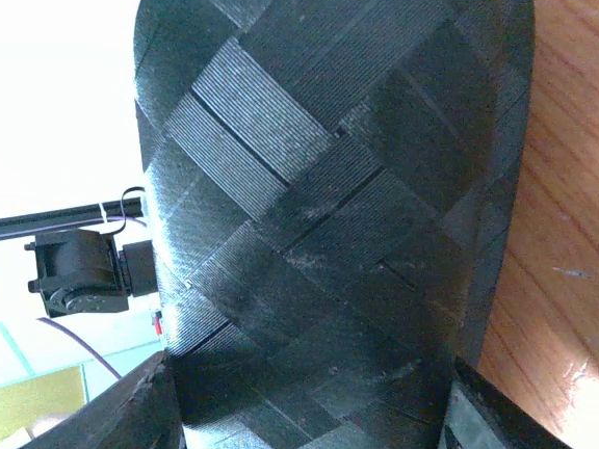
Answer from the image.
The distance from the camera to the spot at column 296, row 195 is 2.5 in.
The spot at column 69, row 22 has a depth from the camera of 20.4 in.
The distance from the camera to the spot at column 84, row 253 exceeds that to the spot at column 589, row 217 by 13.2 in.
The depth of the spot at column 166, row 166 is 2.7 in.
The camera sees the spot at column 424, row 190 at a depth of 2.4 in.
